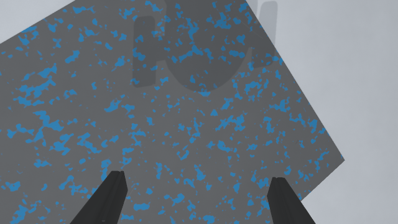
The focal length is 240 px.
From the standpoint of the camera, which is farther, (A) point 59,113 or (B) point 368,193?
(B) point 368,193

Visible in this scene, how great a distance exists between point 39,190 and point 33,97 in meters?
0.080

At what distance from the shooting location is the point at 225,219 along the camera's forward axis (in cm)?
24.5

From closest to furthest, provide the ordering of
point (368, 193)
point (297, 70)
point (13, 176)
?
point (13, 176), point (297, 70), point (368, 193)

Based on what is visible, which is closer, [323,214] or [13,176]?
[13,176]

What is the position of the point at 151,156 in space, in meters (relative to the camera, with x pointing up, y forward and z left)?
(-0.043, 0.227, 0.044)

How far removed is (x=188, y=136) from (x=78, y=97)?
0.105 meters

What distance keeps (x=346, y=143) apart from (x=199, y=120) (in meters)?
0.179

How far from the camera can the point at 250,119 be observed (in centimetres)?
25.0

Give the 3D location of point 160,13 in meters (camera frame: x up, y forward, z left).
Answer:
(0.093, 0.226, 0.036)

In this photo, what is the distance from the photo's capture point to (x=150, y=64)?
225 mm

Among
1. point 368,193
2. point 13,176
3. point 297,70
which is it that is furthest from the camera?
point 368,193

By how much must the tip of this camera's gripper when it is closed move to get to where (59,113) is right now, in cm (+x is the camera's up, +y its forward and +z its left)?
(4.1, 6.3, 12.0)

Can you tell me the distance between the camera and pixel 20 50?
0.200 meters

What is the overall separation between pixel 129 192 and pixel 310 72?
22.9cm

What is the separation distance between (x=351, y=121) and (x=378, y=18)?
0.129 m

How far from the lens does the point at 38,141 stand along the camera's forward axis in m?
0.204

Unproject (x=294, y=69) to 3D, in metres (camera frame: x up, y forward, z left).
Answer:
(0.047, 0.262, -0.105)

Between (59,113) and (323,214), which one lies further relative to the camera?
(323,214)

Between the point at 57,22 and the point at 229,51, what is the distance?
0.157m

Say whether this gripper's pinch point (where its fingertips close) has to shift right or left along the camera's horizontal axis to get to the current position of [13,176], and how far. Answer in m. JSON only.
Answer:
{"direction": "left", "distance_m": 0.154}

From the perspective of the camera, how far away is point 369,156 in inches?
11.35

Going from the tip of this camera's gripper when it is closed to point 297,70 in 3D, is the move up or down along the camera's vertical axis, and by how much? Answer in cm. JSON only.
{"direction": "up", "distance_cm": 8.9}

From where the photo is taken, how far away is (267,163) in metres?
0.255

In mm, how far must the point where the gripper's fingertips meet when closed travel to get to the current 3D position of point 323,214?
207

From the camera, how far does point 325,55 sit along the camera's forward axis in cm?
27.1

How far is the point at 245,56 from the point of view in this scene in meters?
0.247
